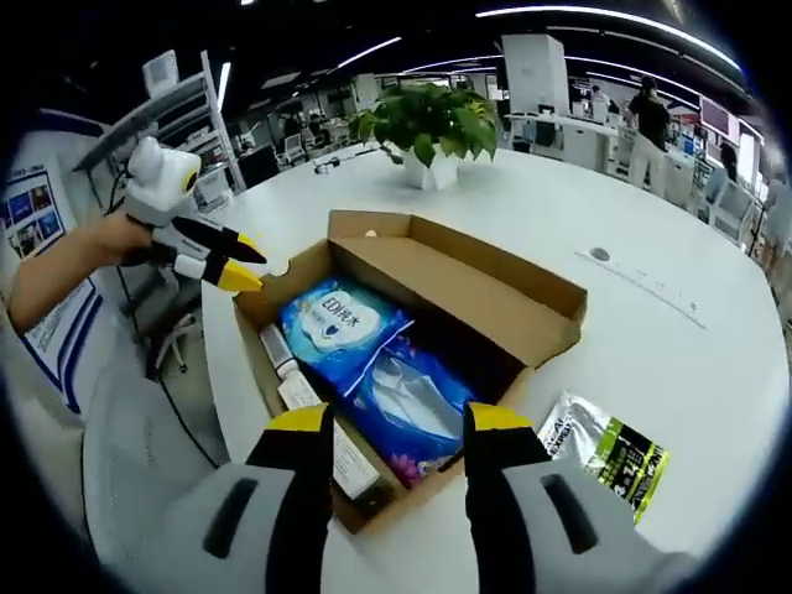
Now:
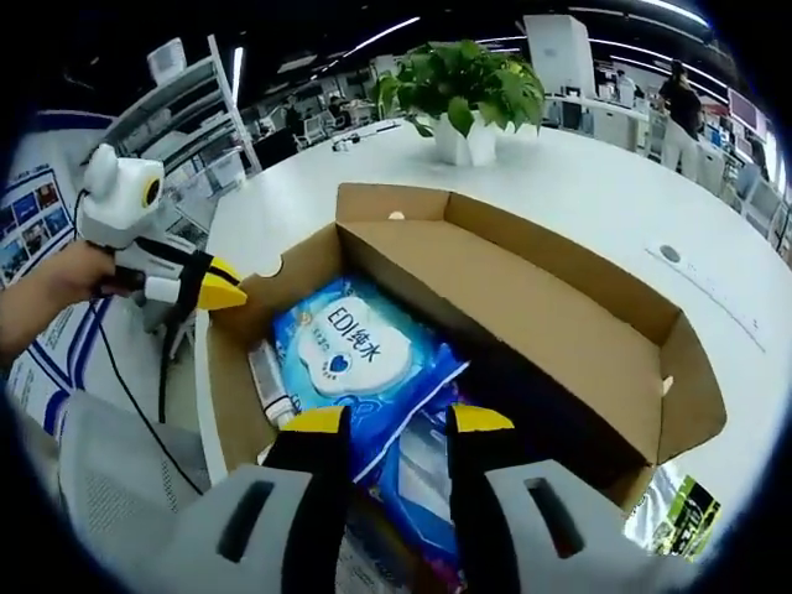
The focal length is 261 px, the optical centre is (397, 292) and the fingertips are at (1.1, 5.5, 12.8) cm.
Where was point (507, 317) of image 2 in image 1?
[453, 299]
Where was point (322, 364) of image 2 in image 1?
[320, 332]
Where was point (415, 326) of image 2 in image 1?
[382, 304]
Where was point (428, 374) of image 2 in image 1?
[389, 329]
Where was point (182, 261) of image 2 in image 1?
[209, 245]
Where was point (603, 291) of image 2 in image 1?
[525, 283]
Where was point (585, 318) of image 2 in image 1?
[511, 302]
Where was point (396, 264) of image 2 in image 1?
[371, 264]
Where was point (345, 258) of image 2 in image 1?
[334, 264]
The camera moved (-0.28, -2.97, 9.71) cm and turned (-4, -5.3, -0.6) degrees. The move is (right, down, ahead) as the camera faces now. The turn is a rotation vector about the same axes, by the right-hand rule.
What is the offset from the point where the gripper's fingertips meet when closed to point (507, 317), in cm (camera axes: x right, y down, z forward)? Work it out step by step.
Same point in image 1: (453, 299)
Lens distortion: too large to triangulate
Estimated depth ≈ 13.4 cm
Right of the camera ≈ 6.1 cm
Down from the camera ≈ 1.4 cm
Offset = (right, down, depth) − fingertips = (6.1, 1.4, 13.4) − (1.1, 5.5, 12.8) = (5.0, -4.1, 0.6) cm
Between the fingers? no
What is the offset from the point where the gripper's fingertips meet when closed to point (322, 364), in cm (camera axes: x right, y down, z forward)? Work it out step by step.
Same point in image 1: (320, 332)
Lens distortion: small
With the camera's turn undone = (320, 332) rotated by (4, 5.3, 0.6) degrees = (346, 312)
Parallax in y = 312 − 364 = -52 px
Pixels from centre = 312 − 292 = 20 px
Depth = (focal length × move down − pixels from centre × move ahead) / parallax = (261 × (-2.97) − 20 × 9.71) / (-52) = (-775.17 − 194.2) / (-52) = -969.37 / (-52) = 18.6 cm
Right of the camera ≈ -5.7 cm
Down from the camera ≈ 5.4 cm
Offset = (right, down, depth) − fingertips = (-5.7, 5.4, 18.6) − (1.1, 5.5, 12.8) = (-6.8, -0.1, 5.8) cm
Between the fingers? no
